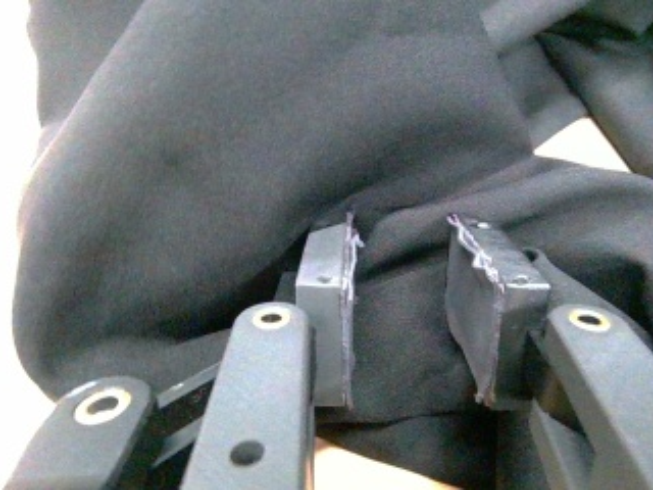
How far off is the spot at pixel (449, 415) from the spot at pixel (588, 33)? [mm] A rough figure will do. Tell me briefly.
They're about 139 mm apart.
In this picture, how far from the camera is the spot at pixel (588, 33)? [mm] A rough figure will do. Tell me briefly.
That's 147 mm.
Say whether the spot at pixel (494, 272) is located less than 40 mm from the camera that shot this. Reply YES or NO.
NO
